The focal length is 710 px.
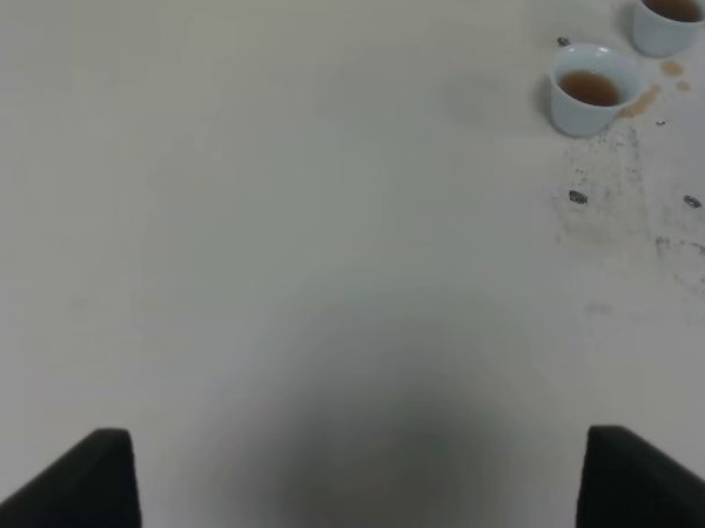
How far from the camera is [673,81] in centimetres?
50.6

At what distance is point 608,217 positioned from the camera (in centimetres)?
43.4

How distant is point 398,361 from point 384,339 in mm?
15

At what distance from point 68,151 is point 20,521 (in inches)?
15.32

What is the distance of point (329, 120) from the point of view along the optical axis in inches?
18.42

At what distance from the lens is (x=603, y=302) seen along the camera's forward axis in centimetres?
40.0

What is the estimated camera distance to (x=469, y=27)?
0.53m

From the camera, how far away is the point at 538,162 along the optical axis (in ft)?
1.50

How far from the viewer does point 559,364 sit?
0.38 metres

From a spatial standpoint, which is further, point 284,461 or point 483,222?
point 483,222

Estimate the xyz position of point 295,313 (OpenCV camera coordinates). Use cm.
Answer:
(-3.1, 2.7, 38.6)

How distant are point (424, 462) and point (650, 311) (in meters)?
0.16

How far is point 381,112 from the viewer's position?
1.557 feet

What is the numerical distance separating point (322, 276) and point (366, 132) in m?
0.12

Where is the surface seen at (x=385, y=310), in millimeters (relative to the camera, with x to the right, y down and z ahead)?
(18, 26, 391)

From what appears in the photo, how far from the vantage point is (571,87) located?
46.0cm

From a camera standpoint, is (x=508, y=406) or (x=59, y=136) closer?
(x=508, y=406)

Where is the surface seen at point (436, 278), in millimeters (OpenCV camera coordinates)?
(48, 8, 404)

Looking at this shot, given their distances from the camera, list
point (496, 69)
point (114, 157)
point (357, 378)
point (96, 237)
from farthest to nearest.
1. point (496, 69)
2. point (114, 157)
3. point (96, 237)
4. point (357, 378)

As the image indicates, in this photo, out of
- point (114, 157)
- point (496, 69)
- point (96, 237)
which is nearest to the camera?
point (96, 237)

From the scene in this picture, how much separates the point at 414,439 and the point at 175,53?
311mm

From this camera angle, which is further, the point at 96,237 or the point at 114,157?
the point at 114,157

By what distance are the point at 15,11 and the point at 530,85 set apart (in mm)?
363
